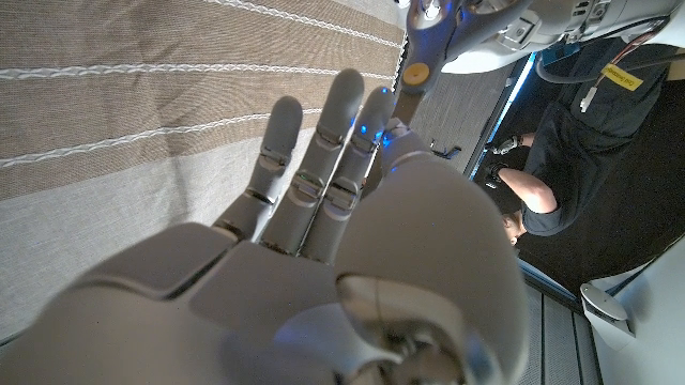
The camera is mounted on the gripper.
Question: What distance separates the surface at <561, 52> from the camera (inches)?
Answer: 9.0 inches.

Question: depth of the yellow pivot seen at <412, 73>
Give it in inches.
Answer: 7.0 inches.

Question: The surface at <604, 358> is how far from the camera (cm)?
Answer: 150.6 centimeters.

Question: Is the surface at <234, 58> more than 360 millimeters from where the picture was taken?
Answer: Yes.

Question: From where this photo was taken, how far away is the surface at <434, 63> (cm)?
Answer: 17.7 centimeters.

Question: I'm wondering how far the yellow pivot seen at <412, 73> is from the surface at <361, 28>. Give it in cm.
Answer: 71.9 centimeters.

